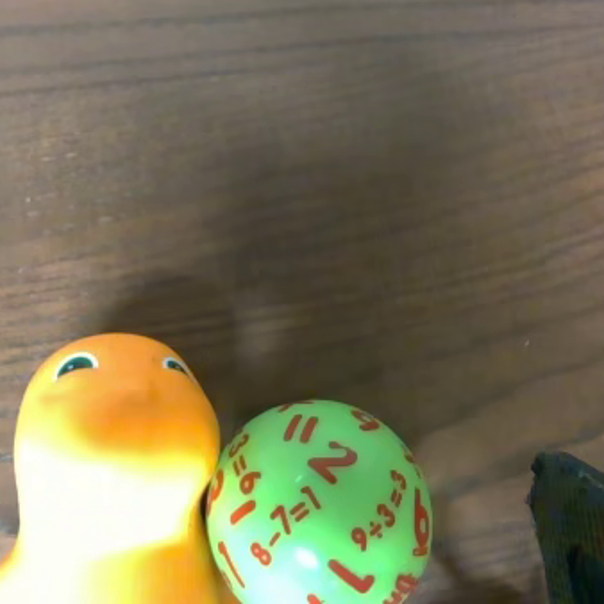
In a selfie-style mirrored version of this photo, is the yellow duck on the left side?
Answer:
No.
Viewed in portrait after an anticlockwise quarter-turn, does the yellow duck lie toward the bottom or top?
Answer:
Bottom.
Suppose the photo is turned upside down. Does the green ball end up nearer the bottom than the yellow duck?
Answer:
No.
